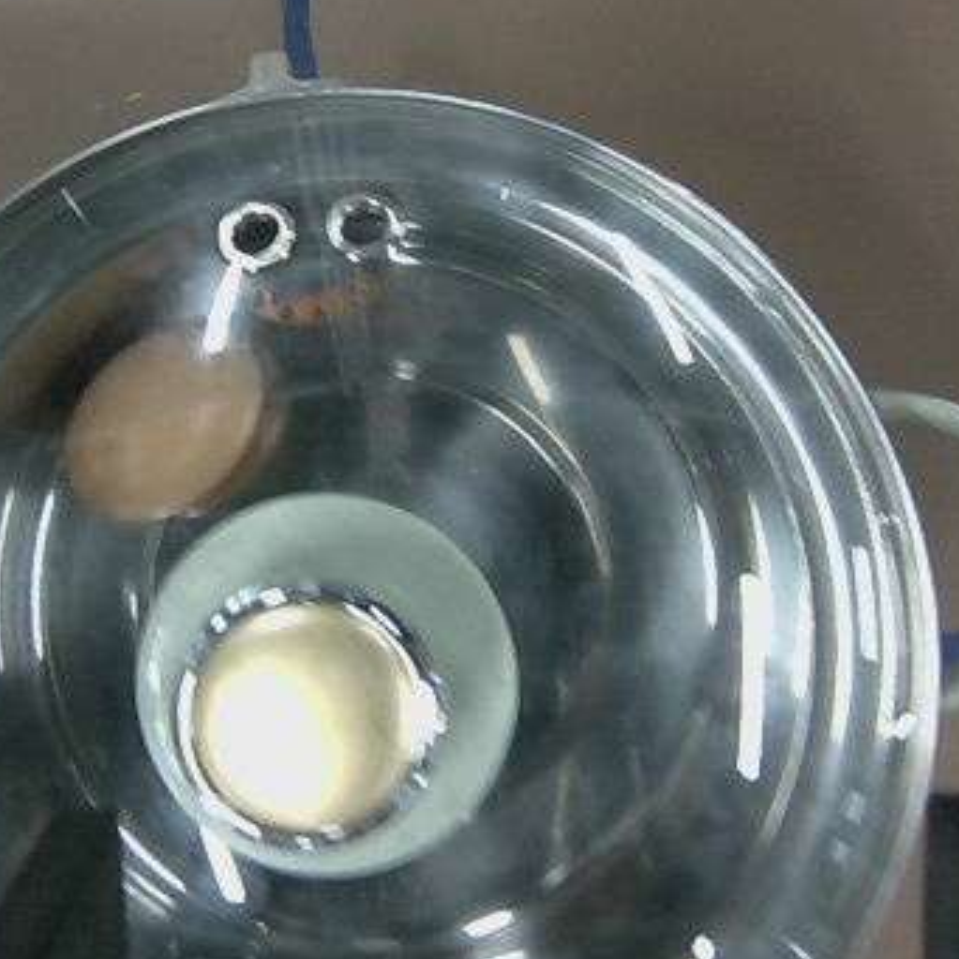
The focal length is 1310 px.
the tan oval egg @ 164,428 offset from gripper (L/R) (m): 0.08 to the left
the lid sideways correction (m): 0.03 to the left
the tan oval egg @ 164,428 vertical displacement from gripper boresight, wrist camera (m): 0.02 up
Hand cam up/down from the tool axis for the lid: up
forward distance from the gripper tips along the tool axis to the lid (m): 0.07
